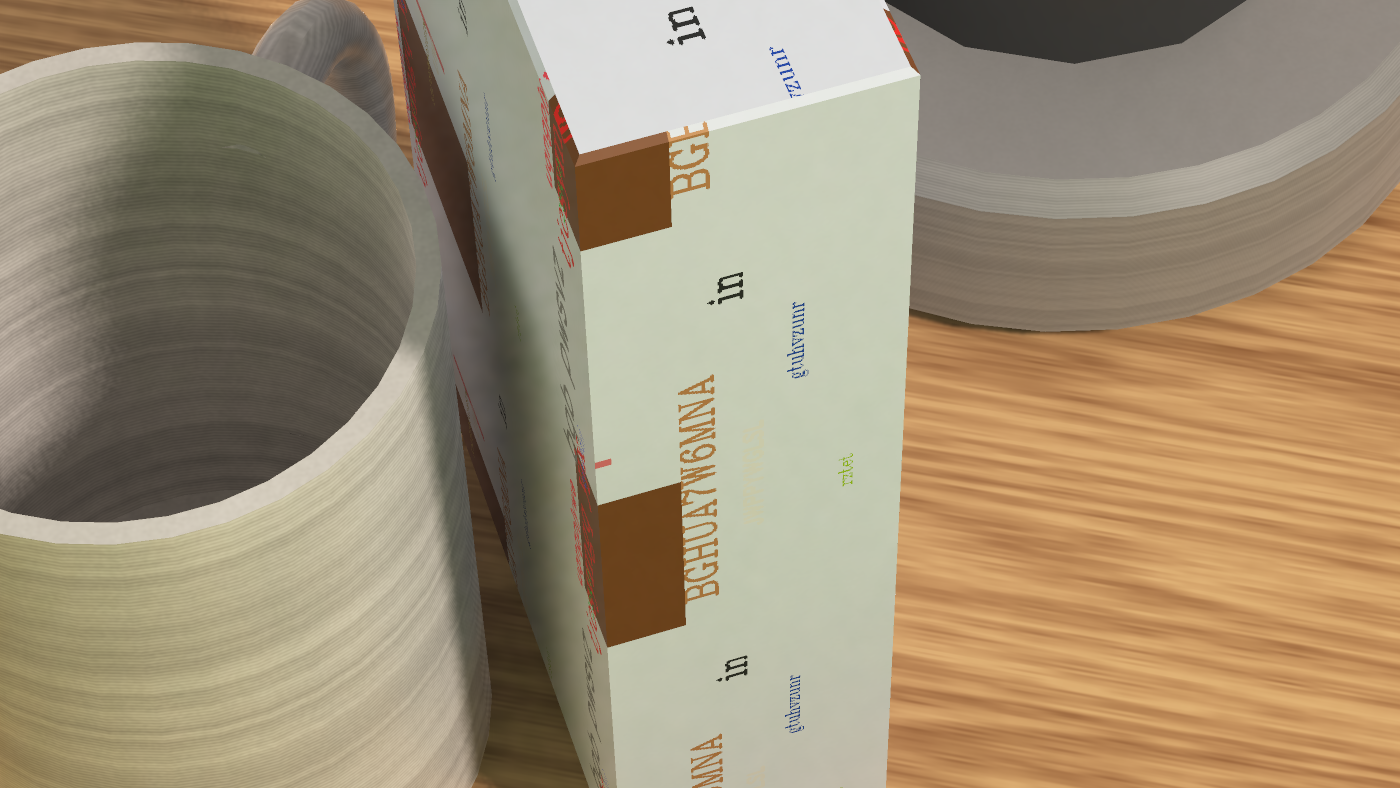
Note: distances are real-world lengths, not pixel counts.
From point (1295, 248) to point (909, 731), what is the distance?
9.7 centimetres

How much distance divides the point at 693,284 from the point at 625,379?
0.016m

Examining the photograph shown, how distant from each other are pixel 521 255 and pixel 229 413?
0.101 meters

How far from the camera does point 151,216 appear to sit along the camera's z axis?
49.4 centimetres

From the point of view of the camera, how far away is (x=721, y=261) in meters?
0.408

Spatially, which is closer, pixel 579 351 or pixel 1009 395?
pixel 579 351

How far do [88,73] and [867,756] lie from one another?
0.137 meters

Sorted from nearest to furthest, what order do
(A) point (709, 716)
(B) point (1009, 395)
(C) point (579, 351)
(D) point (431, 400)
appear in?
(C) point (579, 351) < (D) point (431, 400) < (A) point (709, 716) < (B) point (1009, 395)

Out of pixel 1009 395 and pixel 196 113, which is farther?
pixel 1009 395

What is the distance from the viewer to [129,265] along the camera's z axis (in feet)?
1.646

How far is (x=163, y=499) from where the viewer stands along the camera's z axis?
1.789ft

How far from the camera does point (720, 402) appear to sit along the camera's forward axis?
1.407 feet

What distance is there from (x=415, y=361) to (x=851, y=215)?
0.202ft

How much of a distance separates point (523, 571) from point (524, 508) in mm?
23

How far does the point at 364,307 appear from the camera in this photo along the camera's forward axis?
495 millimetres

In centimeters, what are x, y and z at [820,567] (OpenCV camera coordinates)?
(1.5, 2.1, 46.4)

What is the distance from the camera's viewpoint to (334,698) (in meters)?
0.469

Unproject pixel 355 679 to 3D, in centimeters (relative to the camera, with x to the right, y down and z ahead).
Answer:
(-4.3, 3.6, 46.9)

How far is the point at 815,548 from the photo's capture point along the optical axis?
18.12 inches

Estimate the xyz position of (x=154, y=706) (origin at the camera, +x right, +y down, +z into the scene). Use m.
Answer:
(-0.066, 0.038, 0.456)

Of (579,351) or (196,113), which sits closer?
(579,351)

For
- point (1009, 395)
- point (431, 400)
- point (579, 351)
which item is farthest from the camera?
point (1009, 395)

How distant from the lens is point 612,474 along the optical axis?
433mm
